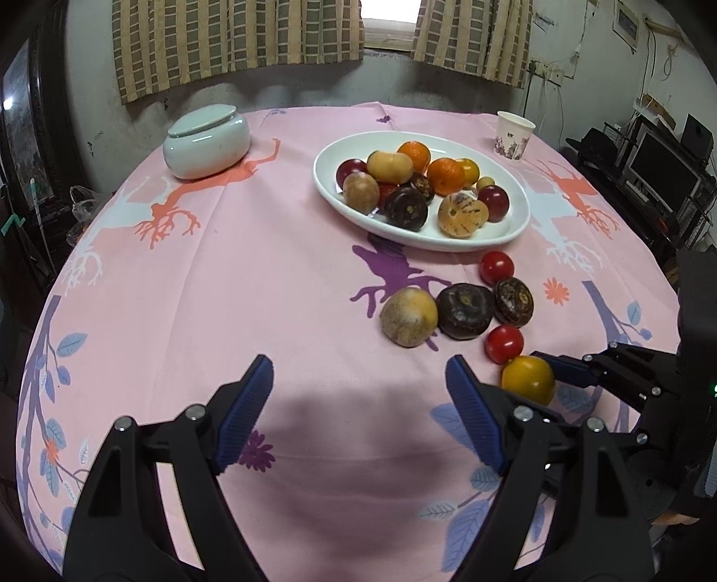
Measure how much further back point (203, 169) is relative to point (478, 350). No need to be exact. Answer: About 12 centimetres further away.
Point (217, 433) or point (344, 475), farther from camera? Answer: Point (344, 475), I'd say.
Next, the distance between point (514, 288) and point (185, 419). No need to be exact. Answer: Just about 23 centimetres.
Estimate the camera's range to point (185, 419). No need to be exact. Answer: Close to 6 centimetres.
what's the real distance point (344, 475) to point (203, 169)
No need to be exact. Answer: Approximately 39 centimetres.
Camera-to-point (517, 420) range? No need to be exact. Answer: 7 centimetres from the camera.
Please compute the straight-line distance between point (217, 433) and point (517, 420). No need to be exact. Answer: I'd say 9 centimetres.
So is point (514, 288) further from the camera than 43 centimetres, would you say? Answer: no
